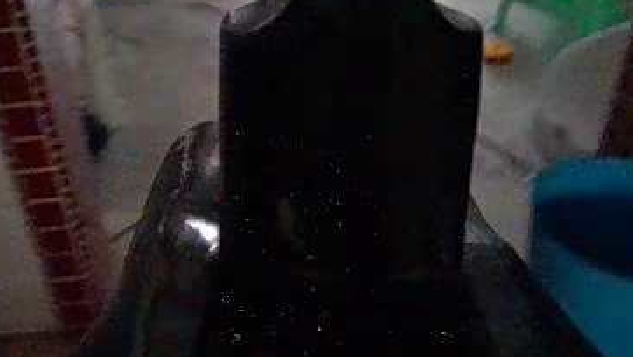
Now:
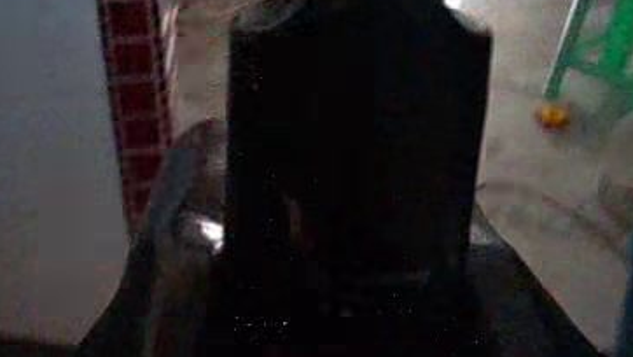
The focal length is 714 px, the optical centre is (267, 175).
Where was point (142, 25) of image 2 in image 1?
out of view
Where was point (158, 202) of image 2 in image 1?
on the gripper
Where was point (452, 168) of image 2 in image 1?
on the gripper
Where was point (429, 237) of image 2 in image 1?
on the gripper
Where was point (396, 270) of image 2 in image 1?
on the gripper
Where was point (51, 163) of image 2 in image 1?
out of view
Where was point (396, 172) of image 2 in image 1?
on the gripper
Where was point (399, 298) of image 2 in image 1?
on the gripper
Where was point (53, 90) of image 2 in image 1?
out of view
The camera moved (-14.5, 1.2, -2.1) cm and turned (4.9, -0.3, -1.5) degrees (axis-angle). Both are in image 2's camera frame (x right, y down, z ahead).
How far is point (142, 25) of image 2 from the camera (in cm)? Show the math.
Same point in image 1: out of view, so can't triangulate
Depth by eye ≈ 81.5 cm
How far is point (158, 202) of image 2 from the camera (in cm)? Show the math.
Same point in image 1: it moves with the camera, so can't triangulate
Depth by eye ≈ 8.3 cm
